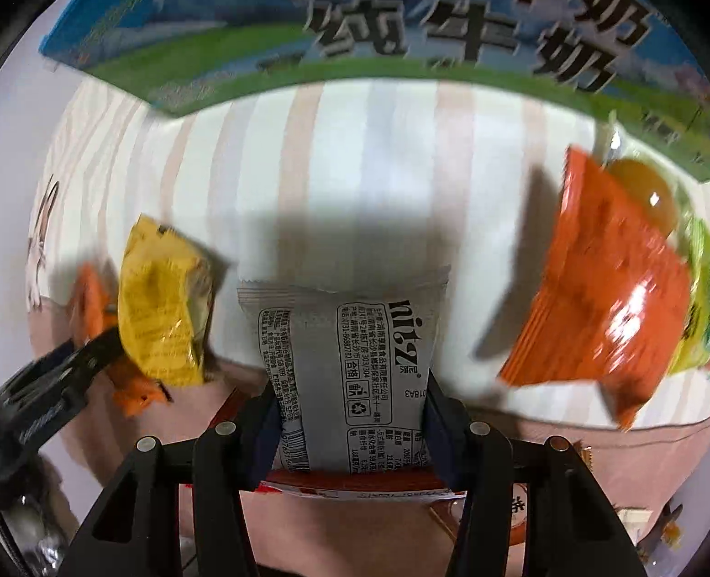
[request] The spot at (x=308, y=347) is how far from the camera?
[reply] roughly 8.7 centimetres
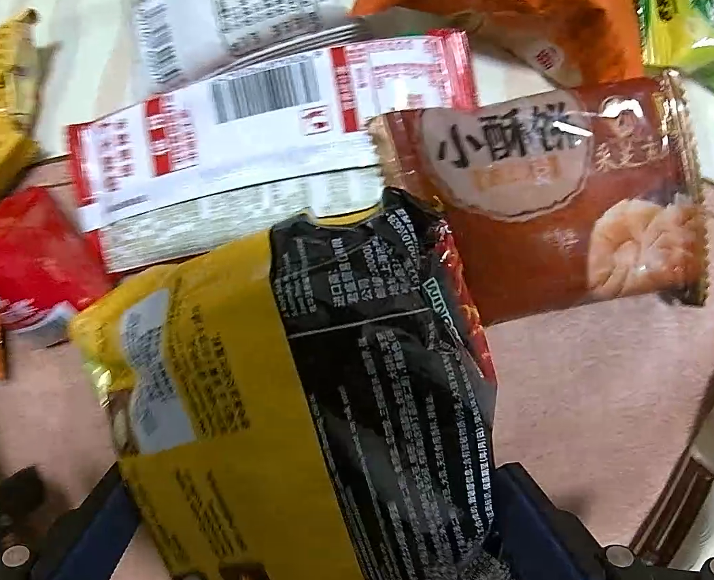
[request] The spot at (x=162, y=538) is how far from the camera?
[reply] roughly 9.2 centimetres
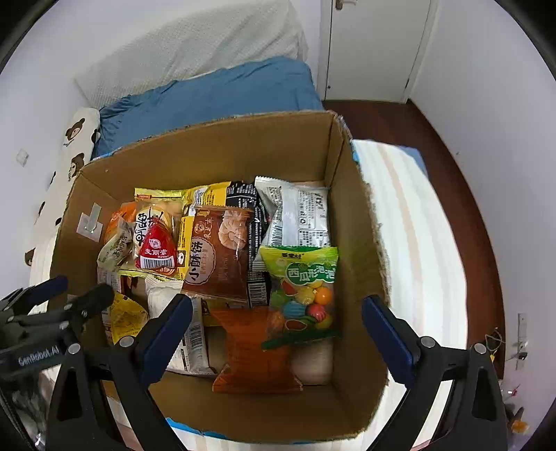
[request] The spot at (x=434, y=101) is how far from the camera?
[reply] roughly 116.3 centimetres
